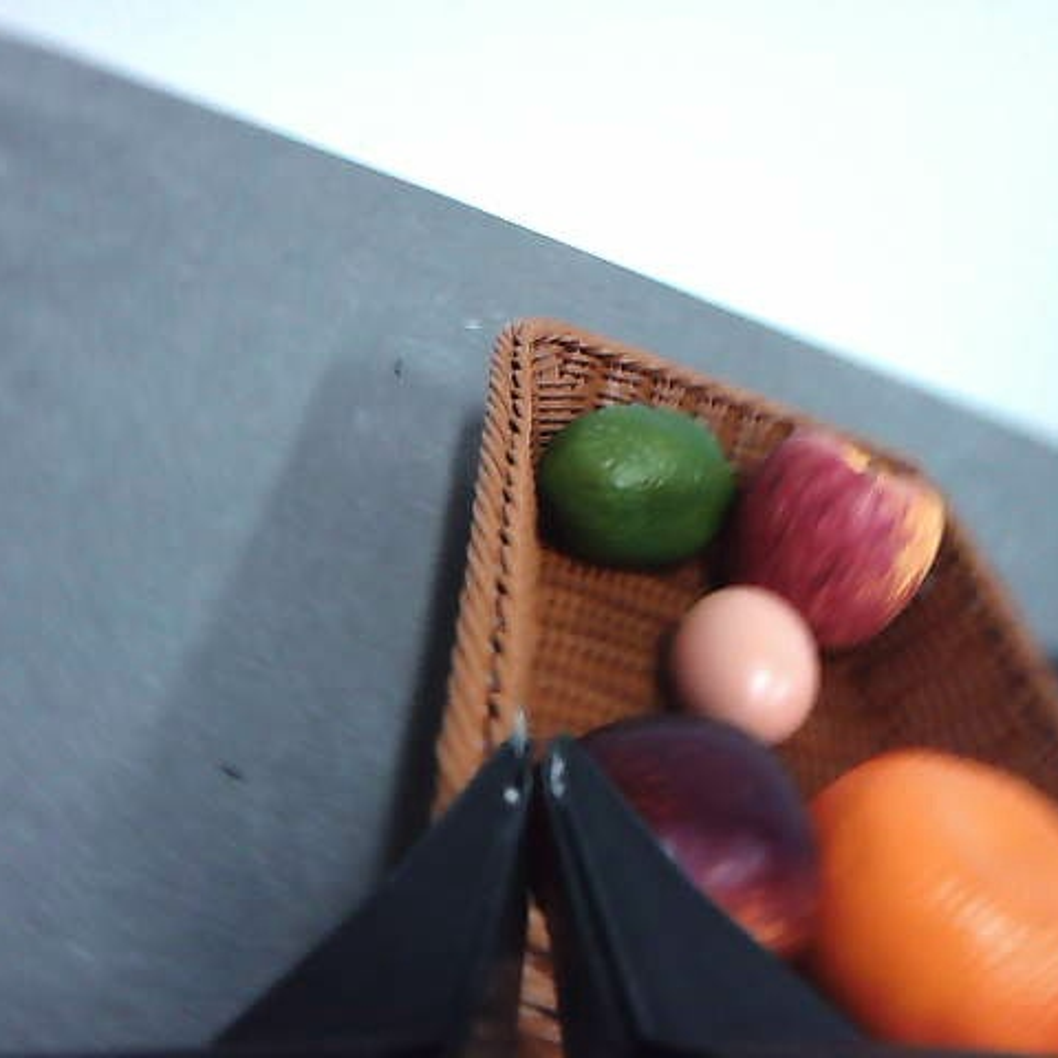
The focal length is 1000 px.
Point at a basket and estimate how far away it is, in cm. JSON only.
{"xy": [576, 640], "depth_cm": 32.8}
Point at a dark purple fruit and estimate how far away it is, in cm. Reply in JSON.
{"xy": [717, 821], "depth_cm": 20.0}
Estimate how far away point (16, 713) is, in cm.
24.0
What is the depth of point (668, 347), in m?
0.630
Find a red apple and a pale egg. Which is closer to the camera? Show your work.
Red apple: at (840, 538), depth ≈ 34.0 cm
Pale egg: at (748, 666), depth ≈ 29.5 cm
Compare the depths: 29.5 < 34.0
Answer: pale egg
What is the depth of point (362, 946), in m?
0.080
